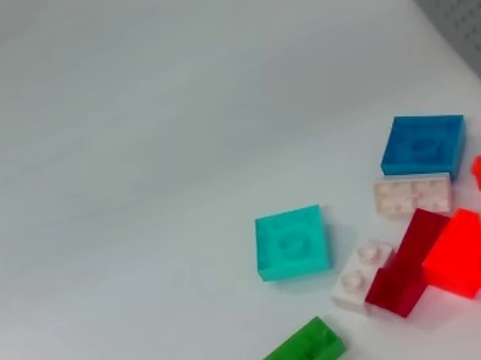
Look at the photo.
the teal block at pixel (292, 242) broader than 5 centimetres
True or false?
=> false
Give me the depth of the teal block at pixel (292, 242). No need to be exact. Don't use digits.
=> thirty-eight centimetres
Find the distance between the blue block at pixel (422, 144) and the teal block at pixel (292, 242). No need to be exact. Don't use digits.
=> eight centimetres
